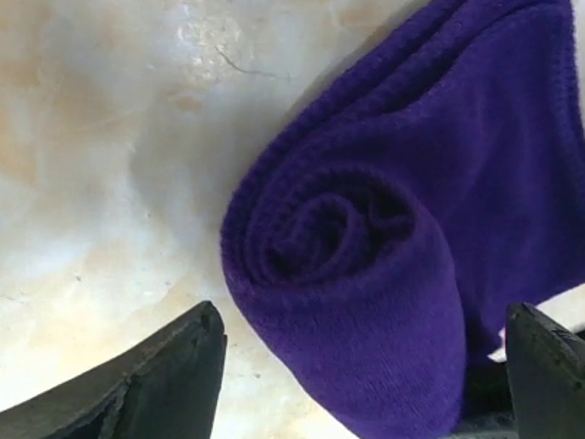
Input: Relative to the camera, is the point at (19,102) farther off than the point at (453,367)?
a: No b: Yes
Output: a
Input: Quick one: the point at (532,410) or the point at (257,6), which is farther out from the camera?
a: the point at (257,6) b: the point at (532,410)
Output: a
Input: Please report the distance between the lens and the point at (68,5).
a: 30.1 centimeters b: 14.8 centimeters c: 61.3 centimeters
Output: b
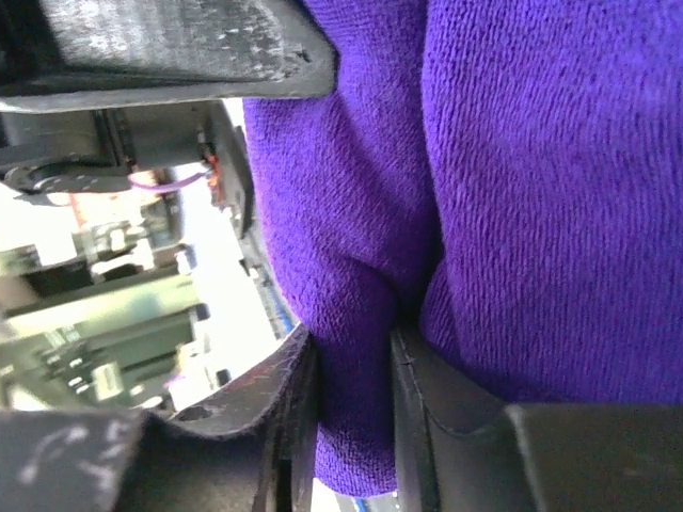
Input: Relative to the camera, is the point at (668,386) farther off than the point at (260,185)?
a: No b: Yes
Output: a
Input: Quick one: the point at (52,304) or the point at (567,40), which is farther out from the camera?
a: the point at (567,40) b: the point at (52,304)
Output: b
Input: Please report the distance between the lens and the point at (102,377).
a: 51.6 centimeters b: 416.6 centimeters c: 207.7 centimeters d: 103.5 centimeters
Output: b
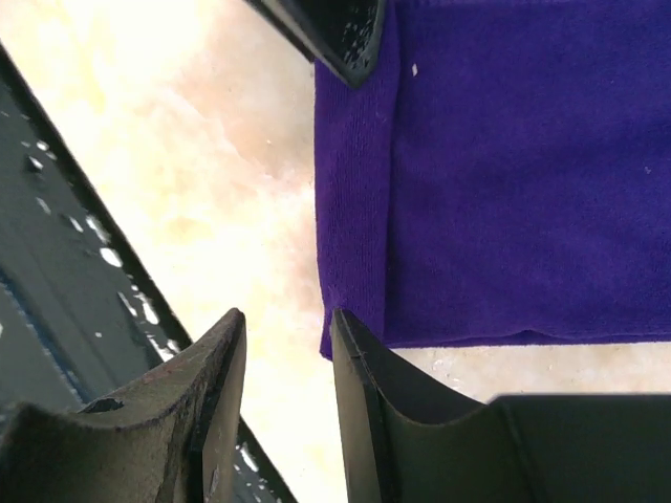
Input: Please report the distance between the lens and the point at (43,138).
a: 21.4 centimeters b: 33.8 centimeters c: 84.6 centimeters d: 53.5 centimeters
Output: a
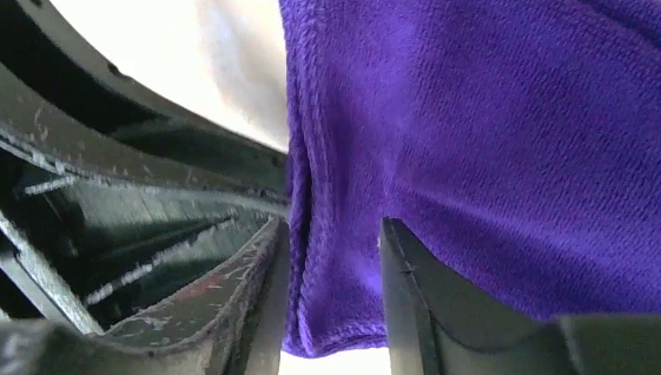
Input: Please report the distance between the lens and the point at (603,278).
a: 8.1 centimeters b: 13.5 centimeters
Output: b
